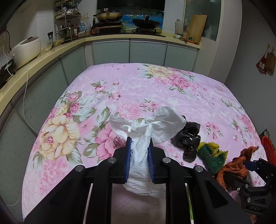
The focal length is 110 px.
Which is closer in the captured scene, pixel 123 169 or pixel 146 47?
pixel 123 169

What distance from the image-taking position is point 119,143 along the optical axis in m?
0.170

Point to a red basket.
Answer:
(268, 148)

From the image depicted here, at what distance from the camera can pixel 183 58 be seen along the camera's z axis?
955 mm

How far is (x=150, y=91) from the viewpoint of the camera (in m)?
0.272

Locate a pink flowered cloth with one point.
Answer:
(155, 86)

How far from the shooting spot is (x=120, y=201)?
107 millimetres

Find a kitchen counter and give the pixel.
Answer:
[51, 57]

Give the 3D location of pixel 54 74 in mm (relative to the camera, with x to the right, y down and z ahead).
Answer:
(-464, -224, 427)

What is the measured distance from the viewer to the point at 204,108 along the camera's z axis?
0.805 ft

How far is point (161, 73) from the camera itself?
0.341 meters

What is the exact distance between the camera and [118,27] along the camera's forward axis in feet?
2.600

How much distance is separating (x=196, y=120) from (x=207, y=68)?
0.946m

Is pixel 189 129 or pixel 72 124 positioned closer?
pixel 189 129

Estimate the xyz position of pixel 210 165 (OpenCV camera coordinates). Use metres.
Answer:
(0.124, 0.086, 0.134)

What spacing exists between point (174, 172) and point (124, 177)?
0.034 metres

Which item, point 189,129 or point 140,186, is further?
point 189,129

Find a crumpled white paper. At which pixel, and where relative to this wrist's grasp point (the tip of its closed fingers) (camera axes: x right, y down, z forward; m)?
(155, 124), offset (0.019, -0.024, -0.019)

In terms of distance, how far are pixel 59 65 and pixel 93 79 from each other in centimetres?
42.4

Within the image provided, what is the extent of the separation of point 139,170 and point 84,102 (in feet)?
0.664

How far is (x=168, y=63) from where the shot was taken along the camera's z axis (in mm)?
999
